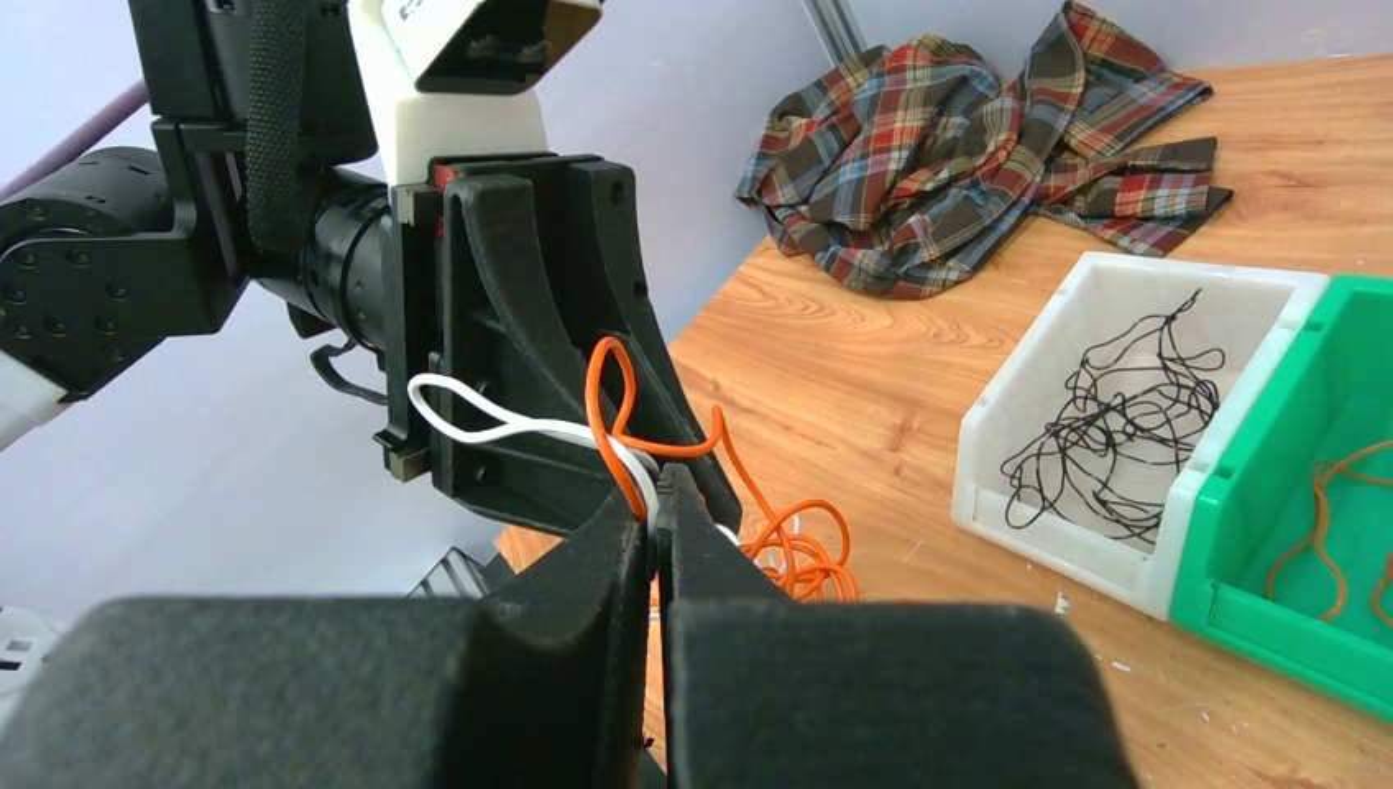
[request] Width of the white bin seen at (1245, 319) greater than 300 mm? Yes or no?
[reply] No
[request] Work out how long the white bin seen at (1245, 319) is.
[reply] ~183 mm
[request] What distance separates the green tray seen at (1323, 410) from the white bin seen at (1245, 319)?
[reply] ~58 mm
